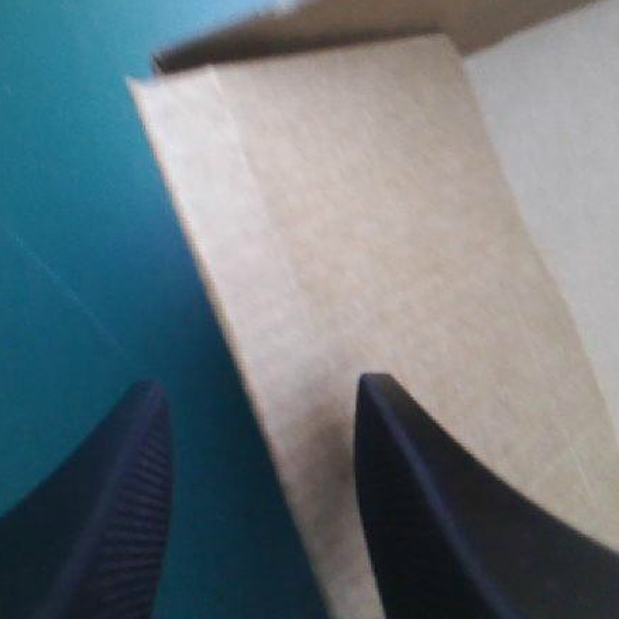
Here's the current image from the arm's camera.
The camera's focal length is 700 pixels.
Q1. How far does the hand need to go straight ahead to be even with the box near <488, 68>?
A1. 0.116 meters forward.

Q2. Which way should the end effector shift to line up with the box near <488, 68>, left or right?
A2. Right, judging by the image.

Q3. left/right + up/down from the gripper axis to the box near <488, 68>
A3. Go 0.070 meters right and 0.047 meters up.

